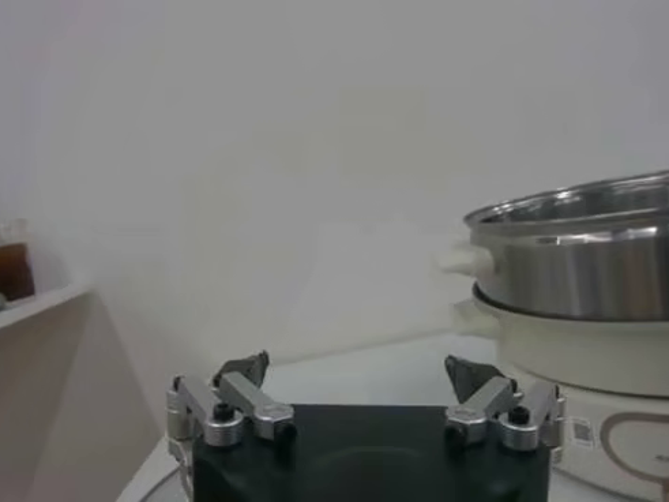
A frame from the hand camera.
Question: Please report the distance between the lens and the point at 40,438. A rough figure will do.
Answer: 82 cm

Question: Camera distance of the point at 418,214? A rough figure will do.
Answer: 74 cm

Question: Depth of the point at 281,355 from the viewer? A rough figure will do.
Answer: 78 cm

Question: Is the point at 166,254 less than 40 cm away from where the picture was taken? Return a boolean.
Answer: false

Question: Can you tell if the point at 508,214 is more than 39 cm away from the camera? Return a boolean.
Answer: true

